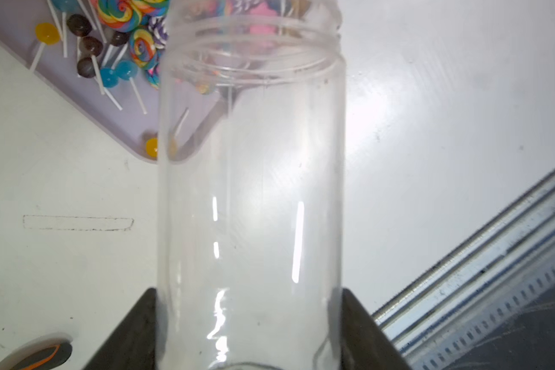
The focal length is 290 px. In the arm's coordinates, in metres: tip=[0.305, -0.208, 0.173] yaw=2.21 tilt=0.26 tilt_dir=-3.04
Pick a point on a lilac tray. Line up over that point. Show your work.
Lilac tray: at (7, 11)
Where the gripper would land: (223, 156)
Offset right in the picture ≈ -0.149 m
Offset up in the picture ≈ 0.108 m
Picture right, in the arm's axes = (cos(yaw), sin(yaw)) = (cos(2.21), sin(2.21)) = (-0.597, 0.803)
Picture up, in the arm's axes = (-sin(yaw), cos(yaw)) = (-0.803, -0.597)
Move = offset right * picture right + offset up * picture up = -0.149 * (-0.597, 0.803) + 0.108 * (-0.803, -0.597) = (0.002, -0.184) m
Target = tip + move = (0.305, -0.208) + (0.002, -0.184) = (0.307, -0.392) m
Distance to move = sqrt(0.002^2 + (-0.184)^2) = 0.184 m
Lined up before moving (within 0.02 m)? 0.184 >= 0.02, so no
